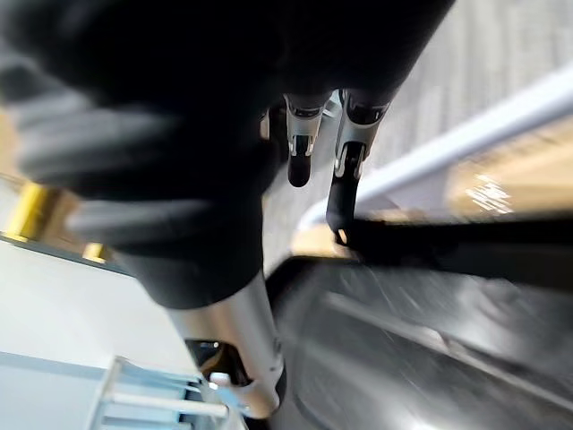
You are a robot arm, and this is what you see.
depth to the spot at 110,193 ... 5.4 cm
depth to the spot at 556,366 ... 11.7 cm
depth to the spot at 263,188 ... 6.6 cm
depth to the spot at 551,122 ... 10.3 cm
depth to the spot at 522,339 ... 13.1 cm
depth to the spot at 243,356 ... 8.7 cm
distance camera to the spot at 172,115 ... 4.6 cm
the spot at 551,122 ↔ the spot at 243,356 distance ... 14.3 cm
